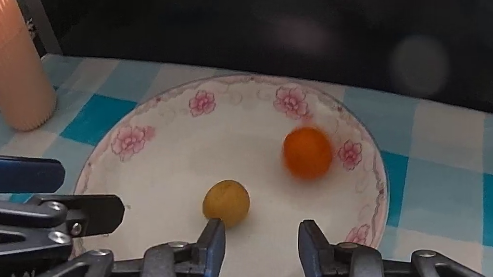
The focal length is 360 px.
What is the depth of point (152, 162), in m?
0.24
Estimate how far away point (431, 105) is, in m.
0.25
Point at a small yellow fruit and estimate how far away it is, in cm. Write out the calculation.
Location: (227, 200)
Endpoints: (207, 192), (247, 213)
Apparent span = sqrt((247 - 207)**2 + (213 - 192)**2) = 45 px
Actual span ~ 2.6 cm
Distance = focal length * actual span / apparent span = 360 * 2.6 / 45 = 20.8 cm
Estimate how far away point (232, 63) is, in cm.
30.0
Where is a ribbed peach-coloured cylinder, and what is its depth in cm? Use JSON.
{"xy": [11, 63], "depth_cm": 24.1}
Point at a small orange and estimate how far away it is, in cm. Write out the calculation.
Location: (307, 150)
Endpoints: (307, 126), (307, 179)
Apparent span = 179 - 126 = 53 px
Actual span ~ 3.2 cm
Distance = focal length * actual span / apparent span = 360 * 3.2 / 53 = 21.7 cm
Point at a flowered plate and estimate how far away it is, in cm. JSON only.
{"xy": [203, 133], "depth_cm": 25.5}
